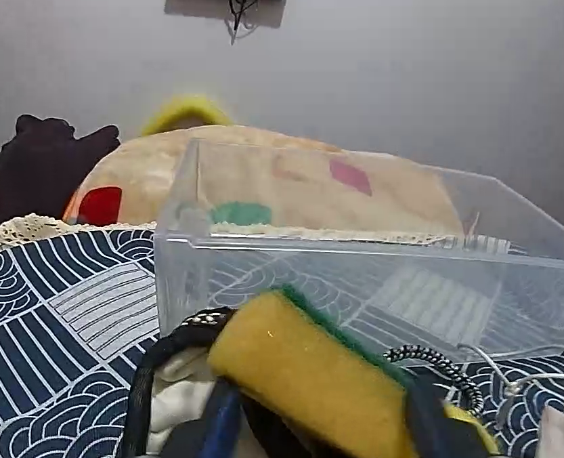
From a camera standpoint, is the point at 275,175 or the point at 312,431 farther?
the point at 275,175

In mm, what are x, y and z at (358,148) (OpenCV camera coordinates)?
(298, -323, 1621)

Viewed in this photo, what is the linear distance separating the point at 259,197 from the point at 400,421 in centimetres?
23.6

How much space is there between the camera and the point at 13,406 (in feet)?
0.50

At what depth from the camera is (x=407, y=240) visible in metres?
0.36

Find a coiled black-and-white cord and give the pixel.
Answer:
(434,362)

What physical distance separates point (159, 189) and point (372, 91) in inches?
45.28

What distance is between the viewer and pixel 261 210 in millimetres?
327

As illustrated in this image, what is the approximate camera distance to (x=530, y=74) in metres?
1.53

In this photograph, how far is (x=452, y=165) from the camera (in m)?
1.70

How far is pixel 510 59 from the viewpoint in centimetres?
149.5

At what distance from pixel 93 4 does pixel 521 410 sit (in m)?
1.60

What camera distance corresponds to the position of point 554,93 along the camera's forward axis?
1.58 meters

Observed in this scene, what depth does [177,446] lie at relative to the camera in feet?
0.26

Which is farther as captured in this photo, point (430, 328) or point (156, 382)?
point (430, 328)

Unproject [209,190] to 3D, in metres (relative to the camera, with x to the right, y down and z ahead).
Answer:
(-0.055, -0.029, 0.312)

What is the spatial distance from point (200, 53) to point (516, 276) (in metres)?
1.42
